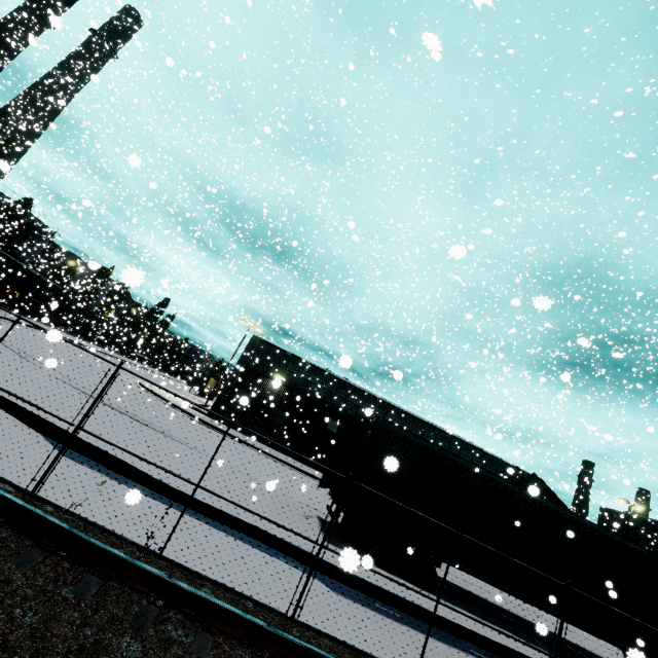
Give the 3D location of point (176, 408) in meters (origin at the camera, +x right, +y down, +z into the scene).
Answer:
(-11.26, 5.88, 24.27)

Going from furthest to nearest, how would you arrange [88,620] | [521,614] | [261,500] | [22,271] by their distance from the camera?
1. [22,271]
2. [521,614]
3. [261,500]
4. [88,620]

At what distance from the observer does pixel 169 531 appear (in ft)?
18.7

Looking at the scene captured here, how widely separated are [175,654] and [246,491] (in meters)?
7.31

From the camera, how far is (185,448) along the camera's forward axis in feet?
38.7

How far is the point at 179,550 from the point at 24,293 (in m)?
46.0

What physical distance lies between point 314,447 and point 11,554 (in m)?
26.3

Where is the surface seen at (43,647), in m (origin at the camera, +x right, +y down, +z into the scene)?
(-2.25, 2.51, 2.60)

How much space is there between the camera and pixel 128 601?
346cm

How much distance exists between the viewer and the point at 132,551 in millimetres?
4477

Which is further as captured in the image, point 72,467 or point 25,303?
point 25,303

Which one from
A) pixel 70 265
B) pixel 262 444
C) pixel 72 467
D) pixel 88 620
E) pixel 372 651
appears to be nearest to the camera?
pixel 88 620

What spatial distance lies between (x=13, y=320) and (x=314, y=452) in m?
28.5

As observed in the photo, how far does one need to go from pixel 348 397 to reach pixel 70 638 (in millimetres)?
27793

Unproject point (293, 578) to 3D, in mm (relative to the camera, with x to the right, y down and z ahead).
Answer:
(-673, 4733, 6246)

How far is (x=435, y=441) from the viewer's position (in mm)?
30328

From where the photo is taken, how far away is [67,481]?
5676 millimetres

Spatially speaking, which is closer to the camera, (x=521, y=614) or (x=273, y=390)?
(x=521, y=614)

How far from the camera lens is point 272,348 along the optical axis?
2992cm

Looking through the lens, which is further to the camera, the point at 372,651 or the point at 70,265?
the point at 70,265

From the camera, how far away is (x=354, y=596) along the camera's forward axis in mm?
7676

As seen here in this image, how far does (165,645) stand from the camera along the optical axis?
125 inches

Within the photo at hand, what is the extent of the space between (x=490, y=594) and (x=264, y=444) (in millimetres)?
19003
